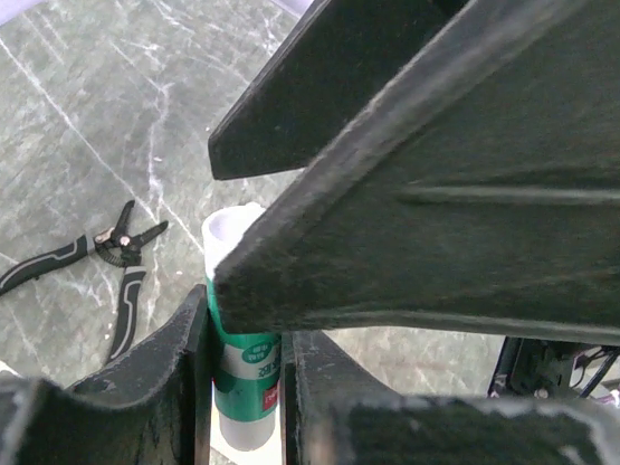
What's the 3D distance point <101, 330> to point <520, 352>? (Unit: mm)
approx. 457 millimeters
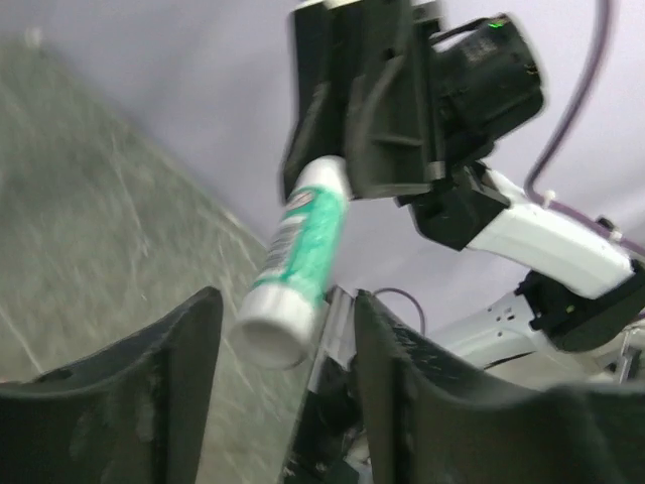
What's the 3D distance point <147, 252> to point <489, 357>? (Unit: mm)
approx. 480 millimeters
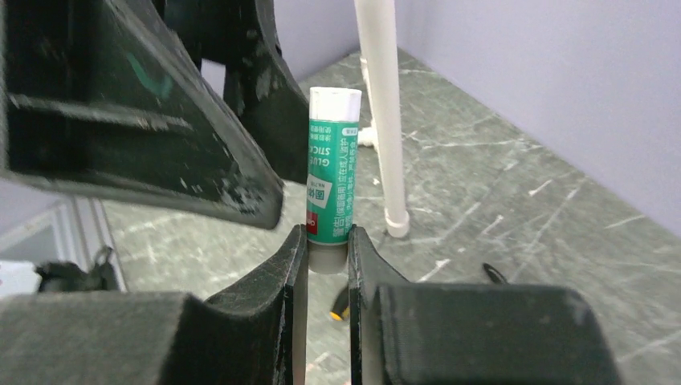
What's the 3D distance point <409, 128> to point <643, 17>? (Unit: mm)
approx. 356 millimeters
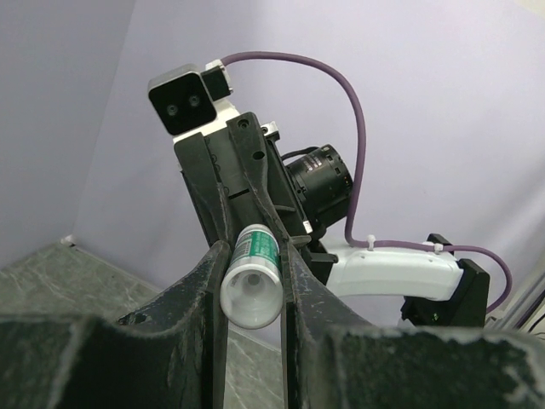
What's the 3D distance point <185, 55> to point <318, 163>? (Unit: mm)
approx. 574 millimeters
